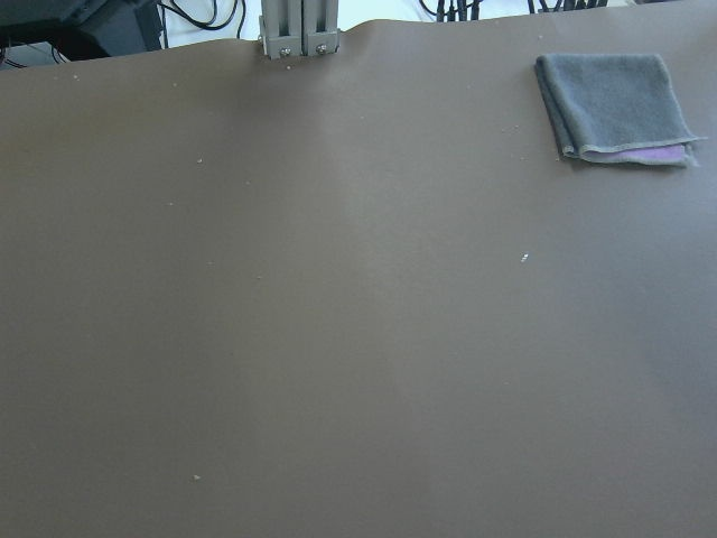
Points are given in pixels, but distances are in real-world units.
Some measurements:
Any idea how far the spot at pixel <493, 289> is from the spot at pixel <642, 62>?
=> 0.293 m
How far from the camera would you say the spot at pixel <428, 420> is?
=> 0.342 m
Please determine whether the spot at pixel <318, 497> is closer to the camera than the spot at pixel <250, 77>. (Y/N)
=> Y
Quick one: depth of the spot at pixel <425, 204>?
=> 0.416 m
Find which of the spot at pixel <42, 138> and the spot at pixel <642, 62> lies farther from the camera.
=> the spot at pixel <642, 62>
